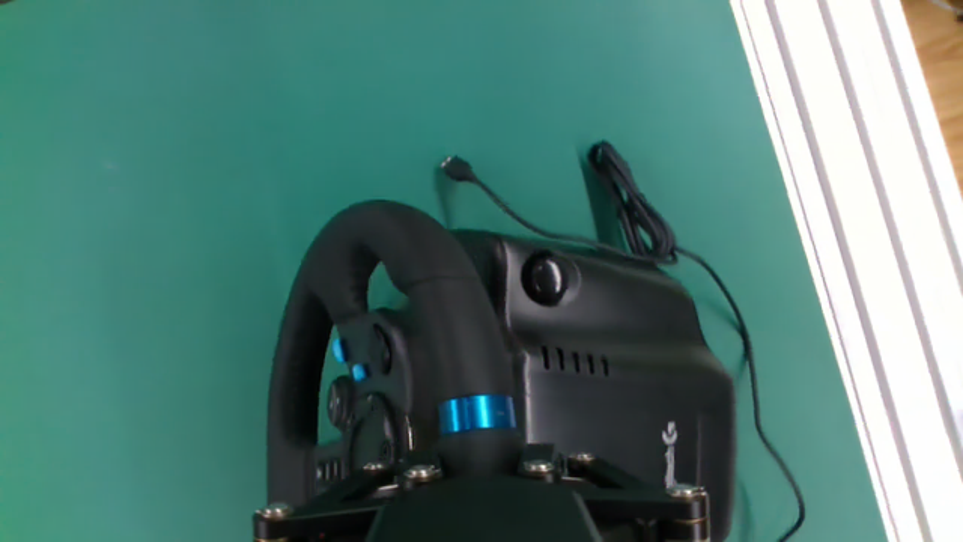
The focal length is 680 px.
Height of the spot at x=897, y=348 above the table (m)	0.000
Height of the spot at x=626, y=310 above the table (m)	0.105
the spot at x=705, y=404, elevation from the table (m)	0.092
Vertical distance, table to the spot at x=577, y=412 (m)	0.144
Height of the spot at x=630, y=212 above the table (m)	0.027
